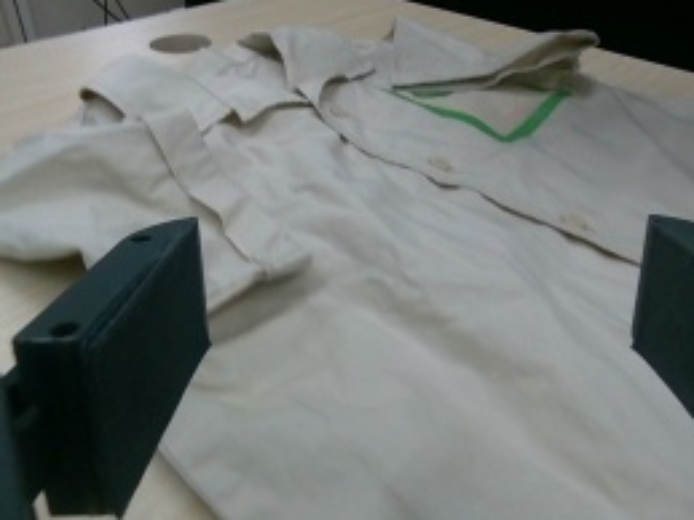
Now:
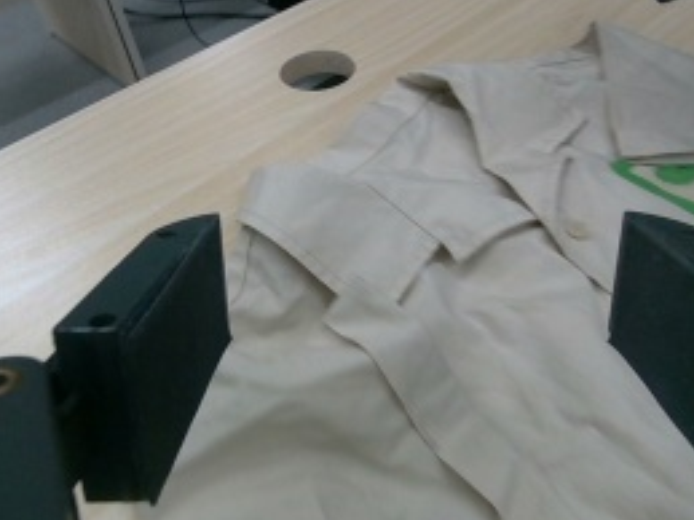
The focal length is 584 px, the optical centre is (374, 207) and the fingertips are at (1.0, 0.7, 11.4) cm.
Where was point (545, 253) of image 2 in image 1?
[310, 120]
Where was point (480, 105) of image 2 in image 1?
[291, 51]
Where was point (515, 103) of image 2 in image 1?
[320, 52]
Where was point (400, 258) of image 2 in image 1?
[200, 116]
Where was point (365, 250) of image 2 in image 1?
[173, 109]
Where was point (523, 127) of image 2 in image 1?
[324, 67]
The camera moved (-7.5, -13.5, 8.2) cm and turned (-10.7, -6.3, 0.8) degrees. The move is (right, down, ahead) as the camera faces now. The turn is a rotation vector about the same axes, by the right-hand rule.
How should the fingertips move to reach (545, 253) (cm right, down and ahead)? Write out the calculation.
In image 1: (310, 120)
Lens distortion: small
Corrected for the turn = (310, 120) rotated by (10.7, 6.3, -0.8) degrees = (371, 5)
Disparity in y = 5 - 253 = -248 px
Pixels from centre = 5 - 207 = -202 px
Depth = (focal length * move down - pixels from centre * move ahead) / disparity = (584 * (-13.5) - (-202) * 8.2) / (-248) = (-7884 - (-1656.4)) / (-248) = -6227.6 / (-248) = 25.1 cm
Right of the camera = (x - centre x) * depth / focal length = (545 - 374) * 25.1 / 584 = 7.3 cm
Down from the camera = (y - centre y) * depth / focal length = (253 - 207) * 25.1 / 584 = 2.0 cm
Offset = (right, down, depth) - fingertips = (7.3, 2.0, 25.1) - (1.0, 0.7, 11.4) = (6.3, 1.3, 13.7) cm
Between the fingers? no
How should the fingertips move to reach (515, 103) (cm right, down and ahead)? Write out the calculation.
In image 1: (320, 52)
Lens distortion: small
Corrected for the turn = (320, 52) rotated by (10.7, 6.3, -0.8) degrees = (380, -71)
Disparity in y = -71 - 103 = -174 px
Pixels from centre = -71 - 207 = -278 px
Depth = (focal length * move down - pixels from centre * move ahead) / disparity = (584 * (-13.5) - (-278) * 8.2) / (-174) = (-7884 - (-2279.6)) / (-174) = -5604.4 / (-174) = 32.2 cm
Right of the camera = (x - centre x) * depth / focal length = (515 - 374) * 32.2 / 584 = 7.8 cm
Down from the camera = (y - centre y) * depth / focal length = (103 - 207) * 32.2 / 584 = -5.7 cm
Offset = (right, down, depth) - fingertips = (7.8, -5.7, 32.2) - (1.0, 0.7, 11.4) = (6.8, -6.4, 20.8) cm
Between the fingers? no
